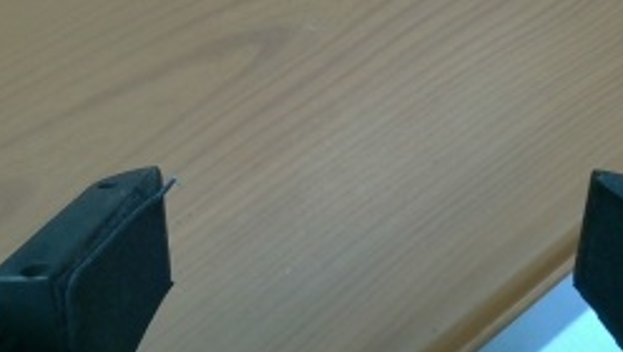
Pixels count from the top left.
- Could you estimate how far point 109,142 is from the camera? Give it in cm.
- Around 18.2cm
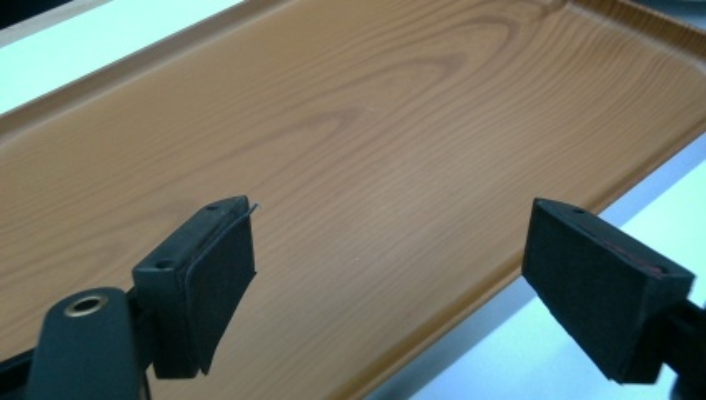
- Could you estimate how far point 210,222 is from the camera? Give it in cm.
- Around 8.3cm
